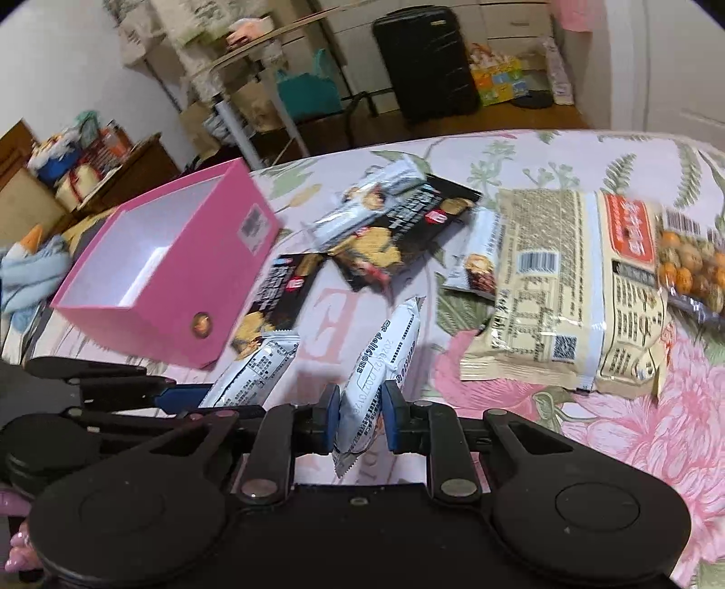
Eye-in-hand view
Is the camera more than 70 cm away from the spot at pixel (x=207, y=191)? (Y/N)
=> N.
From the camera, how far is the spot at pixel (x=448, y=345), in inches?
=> Roughly 9.0 in.
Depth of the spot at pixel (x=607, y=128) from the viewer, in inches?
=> Roughly 33.0 in.
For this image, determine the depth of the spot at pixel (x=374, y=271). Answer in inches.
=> Roughly 10.5 in.
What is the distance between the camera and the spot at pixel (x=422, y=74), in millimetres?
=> Roughly 1159 mm.
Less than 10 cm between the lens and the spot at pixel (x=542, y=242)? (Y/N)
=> N.
